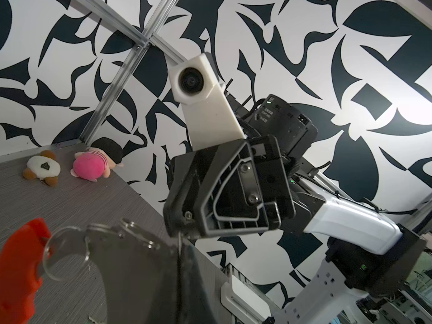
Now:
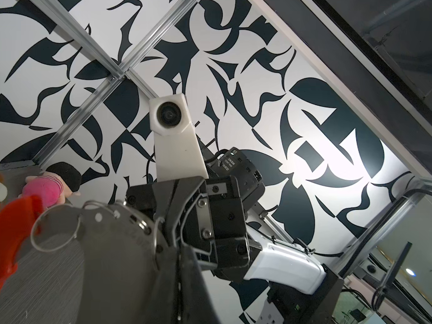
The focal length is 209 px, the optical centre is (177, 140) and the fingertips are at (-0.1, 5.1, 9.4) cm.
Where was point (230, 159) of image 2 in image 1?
[267, 109]
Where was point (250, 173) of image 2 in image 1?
[292, 119]
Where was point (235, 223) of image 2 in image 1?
[277, 186]
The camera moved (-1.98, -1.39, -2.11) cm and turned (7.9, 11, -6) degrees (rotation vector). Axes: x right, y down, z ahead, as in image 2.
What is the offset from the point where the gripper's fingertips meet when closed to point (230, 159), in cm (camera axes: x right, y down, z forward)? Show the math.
Same point in image 1: (267, 109)
Lens distortion: small, but non-square pixels can throw off triangulation
Estimated depth ≈ 25.8 cm
Right of the camera ≈ 6.5 cm
Down from the camera ≈ 2.2 cm
Offset = (right, down, depth) − fingertips = (6.5, 2.2, 25.8) − (-0.1, 5.1, 9.4) = (6.6, -2.9, 16.4) cm
Would the fingertips close on that exact spot? no
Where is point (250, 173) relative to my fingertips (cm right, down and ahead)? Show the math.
Same point in image 1: (292, 119)
Lens distortion: small, but non-square pixels can throw off triangulation
Estimated depth ≈ 25.0 cm
Right of the camera ≈ 8.7 cm
Down from the camera ≈ 3.8 cm
Offset = (right, down, depth) − fingertips = (8.7, 3.8, 25.0) − (-0.1, 5.1, 9.4) = (8.8, -1.3, 15.6) cm
Would the fingertips close on that exact spot? no
